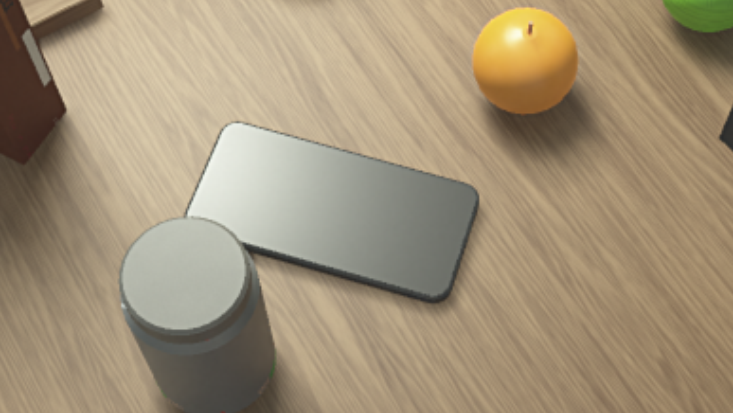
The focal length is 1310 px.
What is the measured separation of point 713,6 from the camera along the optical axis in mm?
767

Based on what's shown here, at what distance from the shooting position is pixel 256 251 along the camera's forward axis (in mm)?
740

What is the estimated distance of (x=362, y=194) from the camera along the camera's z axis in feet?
2.467

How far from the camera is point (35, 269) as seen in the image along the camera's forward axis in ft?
2.441
